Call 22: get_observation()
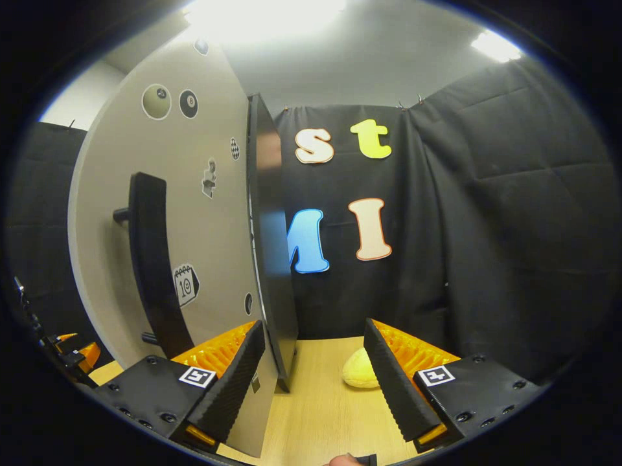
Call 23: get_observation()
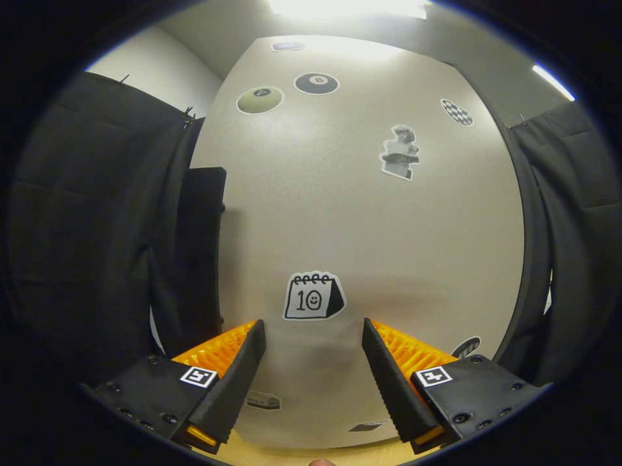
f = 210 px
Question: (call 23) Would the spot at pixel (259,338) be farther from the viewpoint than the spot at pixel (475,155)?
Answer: Nope.

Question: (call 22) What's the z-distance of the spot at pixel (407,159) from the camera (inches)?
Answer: ~33.8 inches.

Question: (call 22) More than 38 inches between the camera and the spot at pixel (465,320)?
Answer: Nope.

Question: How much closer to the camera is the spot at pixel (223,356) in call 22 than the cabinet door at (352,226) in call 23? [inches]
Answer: 2.7 inches.

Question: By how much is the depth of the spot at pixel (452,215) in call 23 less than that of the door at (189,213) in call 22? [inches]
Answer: 1.2 inches.

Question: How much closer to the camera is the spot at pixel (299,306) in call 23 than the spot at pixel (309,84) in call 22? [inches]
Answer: 31.8 inches.

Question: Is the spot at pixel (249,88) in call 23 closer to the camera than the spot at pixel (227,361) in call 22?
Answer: Nope.

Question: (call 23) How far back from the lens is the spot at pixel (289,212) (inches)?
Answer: ~6.1 inches.

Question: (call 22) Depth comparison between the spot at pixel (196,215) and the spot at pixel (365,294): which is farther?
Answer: The spot at pixel (365,294).

